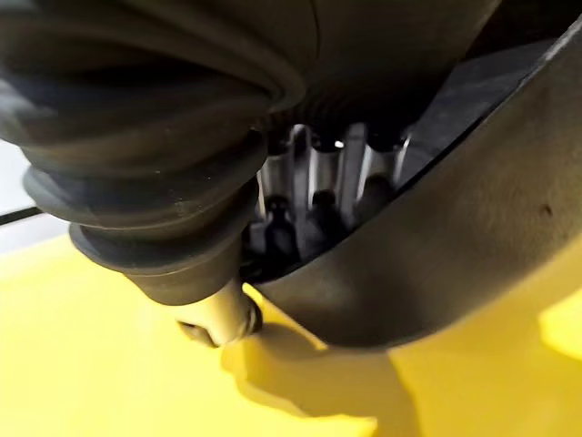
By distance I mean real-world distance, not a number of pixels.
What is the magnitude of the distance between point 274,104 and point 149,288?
0.055 m

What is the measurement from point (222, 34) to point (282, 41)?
0.040 ft

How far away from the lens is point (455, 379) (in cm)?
11.5

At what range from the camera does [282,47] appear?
0.051 m

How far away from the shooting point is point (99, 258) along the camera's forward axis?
6.3 cm

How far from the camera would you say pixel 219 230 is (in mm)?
66

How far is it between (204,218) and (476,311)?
0.123 meters

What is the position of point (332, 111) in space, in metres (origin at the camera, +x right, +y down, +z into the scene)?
(0.015, -0.035, 0.082)

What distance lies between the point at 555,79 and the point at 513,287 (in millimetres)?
83

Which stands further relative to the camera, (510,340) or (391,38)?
(510,340)

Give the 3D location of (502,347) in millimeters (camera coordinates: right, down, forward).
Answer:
(96, 52, 120)

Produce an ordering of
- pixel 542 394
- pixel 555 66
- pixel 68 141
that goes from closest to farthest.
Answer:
pixel 68 141 < pixel 555 66 < pixel 542 394

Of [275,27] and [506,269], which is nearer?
[275,27]

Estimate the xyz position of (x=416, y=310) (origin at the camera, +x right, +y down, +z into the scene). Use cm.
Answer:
(5.3, 3.3, 11.1)

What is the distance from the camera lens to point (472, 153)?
76mm

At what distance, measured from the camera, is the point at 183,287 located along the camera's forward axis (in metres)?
0.071

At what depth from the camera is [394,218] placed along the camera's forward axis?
8.7 centimetres

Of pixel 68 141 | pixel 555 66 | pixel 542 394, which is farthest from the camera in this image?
pixel 542 394

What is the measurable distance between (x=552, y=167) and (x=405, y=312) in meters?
0.068

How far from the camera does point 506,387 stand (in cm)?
11.1

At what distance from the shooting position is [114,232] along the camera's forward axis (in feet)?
0.203

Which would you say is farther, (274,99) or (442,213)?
(442,213)

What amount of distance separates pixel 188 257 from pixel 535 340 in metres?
0.150
